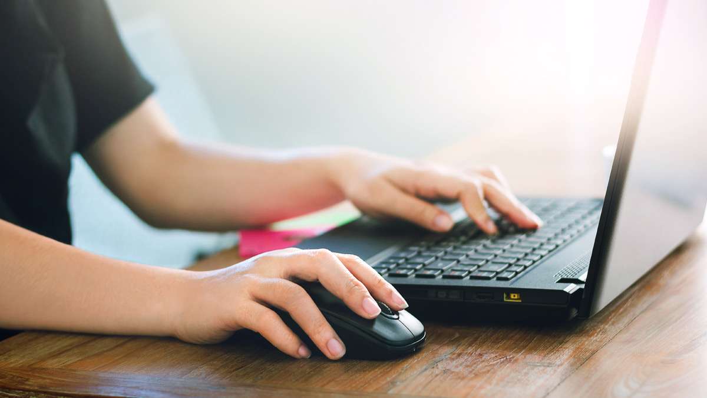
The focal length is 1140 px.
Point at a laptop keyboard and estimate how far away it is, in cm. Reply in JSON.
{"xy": [492, 249], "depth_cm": 96.9}
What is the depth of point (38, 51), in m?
1.207
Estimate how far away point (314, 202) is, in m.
1.234
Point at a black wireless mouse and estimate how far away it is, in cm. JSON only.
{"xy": [363, 330], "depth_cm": 81.3}
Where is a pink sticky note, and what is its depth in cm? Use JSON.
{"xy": [273, 239], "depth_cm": 120.4}
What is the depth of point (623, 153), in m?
0.787
